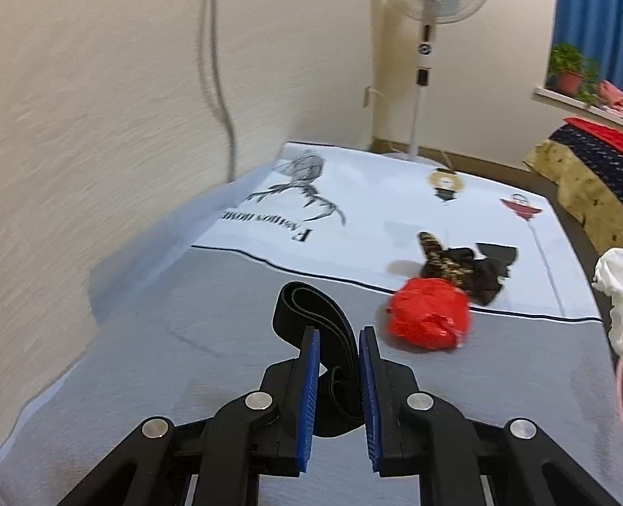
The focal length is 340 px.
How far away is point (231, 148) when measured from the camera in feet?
1.41

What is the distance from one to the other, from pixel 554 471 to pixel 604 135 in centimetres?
100.6

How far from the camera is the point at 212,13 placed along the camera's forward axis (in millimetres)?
297

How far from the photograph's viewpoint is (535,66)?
110.3 centimetres

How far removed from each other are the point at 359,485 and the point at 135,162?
0.31 m

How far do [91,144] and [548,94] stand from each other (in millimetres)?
1688

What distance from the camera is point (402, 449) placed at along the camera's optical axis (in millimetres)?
64

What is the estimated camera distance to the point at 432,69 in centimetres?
127.9

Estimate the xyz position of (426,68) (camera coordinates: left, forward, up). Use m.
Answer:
(-0.438, 1.132, 0.729)

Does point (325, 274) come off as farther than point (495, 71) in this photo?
No

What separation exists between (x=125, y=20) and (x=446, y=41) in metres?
1.43

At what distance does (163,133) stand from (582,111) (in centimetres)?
173.7

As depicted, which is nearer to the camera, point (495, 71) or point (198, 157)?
point (198, 157)

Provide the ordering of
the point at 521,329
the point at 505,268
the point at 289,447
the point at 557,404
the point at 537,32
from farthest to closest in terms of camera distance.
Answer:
the point at 537,32 > the point at 505,268 > the point at 521,329 > the point at 557,404 > the point at 289,447

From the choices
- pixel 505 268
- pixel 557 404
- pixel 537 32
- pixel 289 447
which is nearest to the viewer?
pixel 289 447

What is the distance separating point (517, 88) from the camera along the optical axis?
1197 millimetres

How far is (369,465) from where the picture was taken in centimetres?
18.4

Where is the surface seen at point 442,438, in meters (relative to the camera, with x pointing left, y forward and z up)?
(-0.028, 0.062, -0.041)

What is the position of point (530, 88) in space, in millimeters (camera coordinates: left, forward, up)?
(-981, 1172, 762)

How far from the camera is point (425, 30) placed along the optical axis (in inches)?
40.91

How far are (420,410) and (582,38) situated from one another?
2470 millimetres

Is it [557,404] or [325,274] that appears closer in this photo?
[557,404]

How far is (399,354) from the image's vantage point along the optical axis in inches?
10.19
